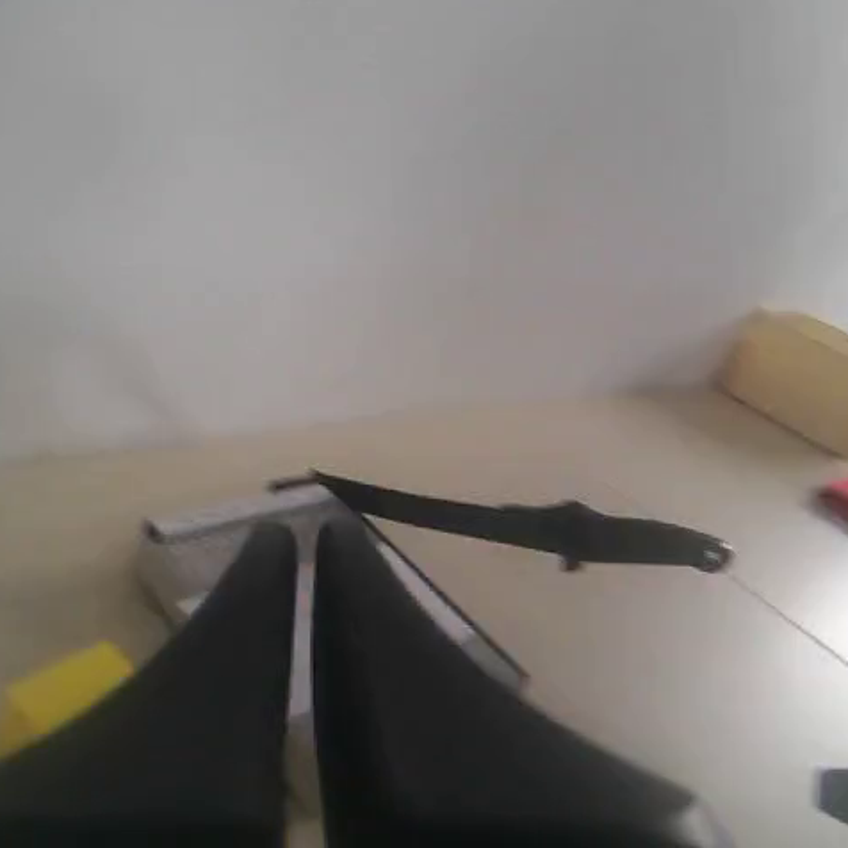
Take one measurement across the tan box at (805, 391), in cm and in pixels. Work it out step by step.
Physical span ≈ 16.8 cm
Opposite edges: (788, 429), (836, 328)
Span in the image = √((836 - 788)² + (429 - 328)²) = 112 px
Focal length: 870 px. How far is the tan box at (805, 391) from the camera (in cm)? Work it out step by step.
Distance = focal length × physical span / span in the image = 870 × 16.8 / 112 = 130.5 cm
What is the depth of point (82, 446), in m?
0.752
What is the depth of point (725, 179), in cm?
105.4
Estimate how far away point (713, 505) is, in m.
1.023
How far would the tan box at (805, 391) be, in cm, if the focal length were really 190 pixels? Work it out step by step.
Distance = focal length × physical span / span in the image = 190 × 16.8 / 112 = 28.5 cm
